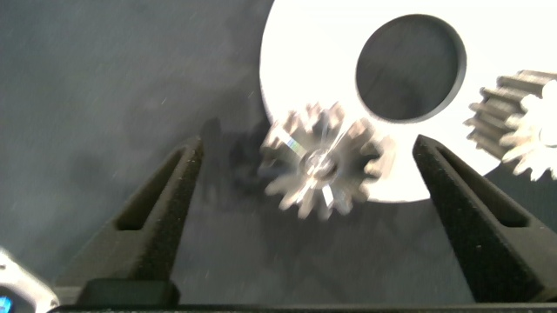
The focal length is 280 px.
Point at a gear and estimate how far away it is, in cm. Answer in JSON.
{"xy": [319, 150], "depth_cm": 11.2}
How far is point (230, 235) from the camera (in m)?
0.19
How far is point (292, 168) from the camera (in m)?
0.12
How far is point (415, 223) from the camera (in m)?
0.17
